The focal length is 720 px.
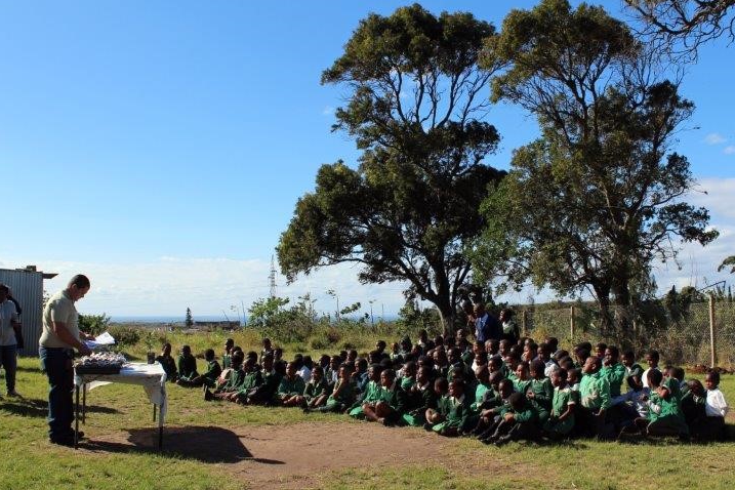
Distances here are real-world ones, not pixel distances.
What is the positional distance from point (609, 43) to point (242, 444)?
48.5ft

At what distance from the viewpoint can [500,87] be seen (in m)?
19.5

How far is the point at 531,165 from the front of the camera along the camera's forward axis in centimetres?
1837

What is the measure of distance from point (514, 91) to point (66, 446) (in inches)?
603

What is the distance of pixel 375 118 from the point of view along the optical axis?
24410 millimetres

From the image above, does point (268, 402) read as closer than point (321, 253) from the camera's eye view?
Yes

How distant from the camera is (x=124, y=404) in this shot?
10.3m

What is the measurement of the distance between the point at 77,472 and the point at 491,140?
66.8 ft

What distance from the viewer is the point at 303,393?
1062 cm

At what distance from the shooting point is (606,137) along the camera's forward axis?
59.5ft

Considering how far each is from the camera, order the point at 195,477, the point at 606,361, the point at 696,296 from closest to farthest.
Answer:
1. the point at 195,477
2. the point at 606,361
3. the point at 696,296

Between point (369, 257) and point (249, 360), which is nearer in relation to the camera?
point (249, 360)

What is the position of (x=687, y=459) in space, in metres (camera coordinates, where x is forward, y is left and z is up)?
(6.75, -3.04, -2.04)

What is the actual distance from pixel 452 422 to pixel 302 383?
10.7 ft

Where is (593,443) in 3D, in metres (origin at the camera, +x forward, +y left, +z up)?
(7.49, -2.37, -2.09)

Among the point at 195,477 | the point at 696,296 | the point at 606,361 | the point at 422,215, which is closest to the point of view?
the point at 195,477

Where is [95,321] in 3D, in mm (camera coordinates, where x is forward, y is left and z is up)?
(22203, 8382, -2359)

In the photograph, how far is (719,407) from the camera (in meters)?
7.89

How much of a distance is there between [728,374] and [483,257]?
710 centimetres

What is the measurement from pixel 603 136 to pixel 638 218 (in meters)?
2.33

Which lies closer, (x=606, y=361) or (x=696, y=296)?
(x=606, y=361)

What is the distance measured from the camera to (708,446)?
7355 mm

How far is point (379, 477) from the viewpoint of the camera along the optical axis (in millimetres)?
6286
